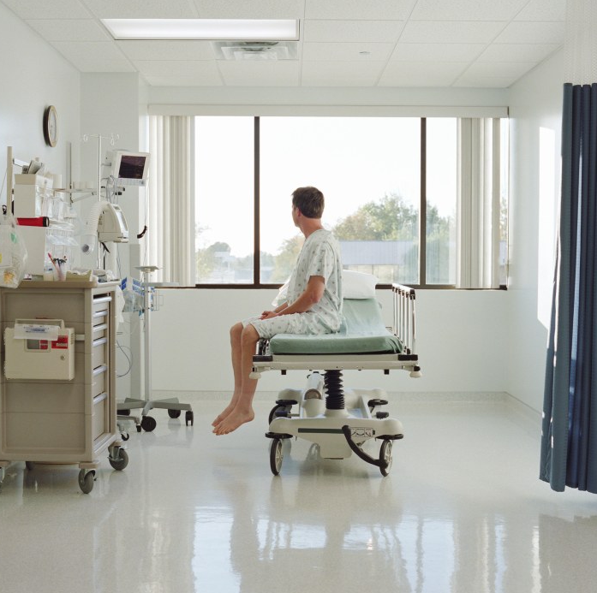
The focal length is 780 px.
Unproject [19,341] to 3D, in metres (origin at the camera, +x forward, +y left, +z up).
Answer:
(3.70, 1.32, -0.22)

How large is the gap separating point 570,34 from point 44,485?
3383 millimetres

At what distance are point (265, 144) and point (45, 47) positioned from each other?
2.07 meters

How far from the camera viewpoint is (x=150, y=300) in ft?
17.9

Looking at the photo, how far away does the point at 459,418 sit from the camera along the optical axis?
592cm

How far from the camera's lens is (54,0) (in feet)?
14.4

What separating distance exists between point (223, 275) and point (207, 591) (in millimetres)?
4221

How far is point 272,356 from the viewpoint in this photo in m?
4.03

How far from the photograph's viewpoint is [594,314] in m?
3.51

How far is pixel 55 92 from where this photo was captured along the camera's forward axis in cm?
543

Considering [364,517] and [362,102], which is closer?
[364,517]

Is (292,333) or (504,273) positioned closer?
(292,333)

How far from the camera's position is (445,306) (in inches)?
257

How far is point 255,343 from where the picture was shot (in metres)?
4.38

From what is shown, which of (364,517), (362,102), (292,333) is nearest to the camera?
(364,517)

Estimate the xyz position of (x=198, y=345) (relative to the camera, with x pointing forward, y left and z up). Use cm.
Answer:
(656, 84, -41)

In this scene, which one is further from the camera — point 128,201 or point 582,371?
point 128,201

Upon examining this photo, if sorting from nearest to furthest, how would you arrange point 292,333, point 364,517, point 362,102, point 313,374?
1. point 364,517
2. point 292,333
3. point 313,374
4. point 362,102

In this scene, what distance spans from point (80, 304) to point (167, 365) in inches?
111

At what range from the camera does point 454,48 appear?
528 centimetres

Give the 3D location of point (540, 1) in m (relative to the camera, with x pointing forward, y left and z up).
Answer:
(4.29, -1.33, 1.62)

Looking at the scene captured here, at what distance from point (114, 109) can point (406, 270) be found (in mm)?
2723

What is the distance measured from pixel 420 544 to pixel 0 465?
6.76ft
